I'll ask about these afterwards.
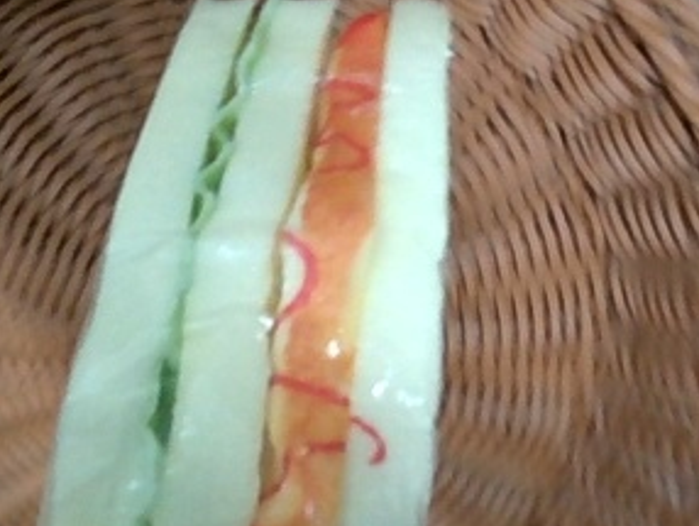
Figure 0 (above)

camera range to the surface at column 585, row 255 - 26.8 cm
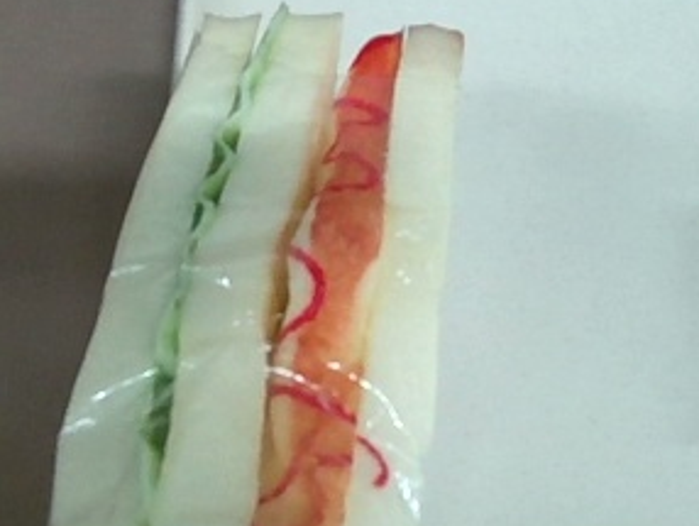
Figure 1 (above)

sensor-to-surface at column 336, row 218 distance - 13.3 cm
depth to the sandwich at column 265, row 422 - 11.6 cm
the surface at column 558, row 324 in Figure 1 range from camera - 28.9 cm
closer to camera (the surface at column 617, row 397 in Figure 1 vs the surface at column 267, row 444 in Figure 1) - the surface at column 267, row 444 in Figure 1
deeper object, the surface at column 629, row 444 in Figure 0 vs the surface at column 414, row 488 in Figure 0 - the surface at column 629, row 444 in Figure 0
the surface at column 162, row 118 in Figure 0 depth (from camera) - 14.7 cm
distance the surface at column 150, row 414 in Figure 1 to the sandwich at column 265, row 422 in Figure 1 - 1.5 cm
